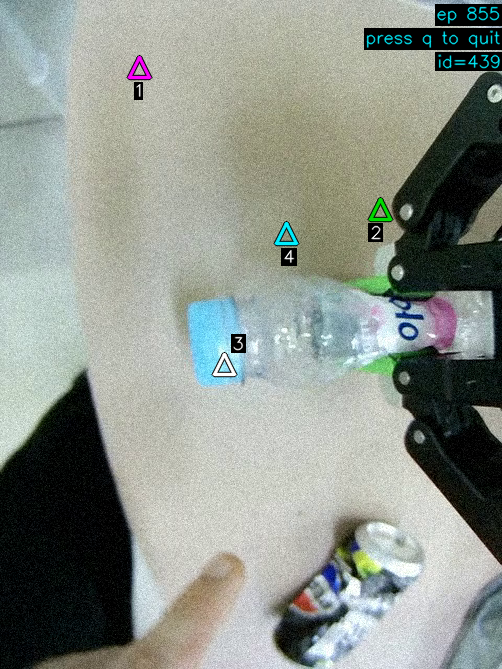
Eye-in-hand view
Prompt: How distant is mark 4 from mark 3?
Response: 8.1 centimeters

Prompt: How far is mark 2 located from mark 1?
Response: 13.5 centimeters

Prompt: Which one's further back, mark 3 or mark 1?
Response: mark 1

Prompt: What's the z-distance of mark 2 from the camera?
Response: 17.5 centimeters

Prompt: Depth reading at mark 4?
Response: 17.0 centimeters

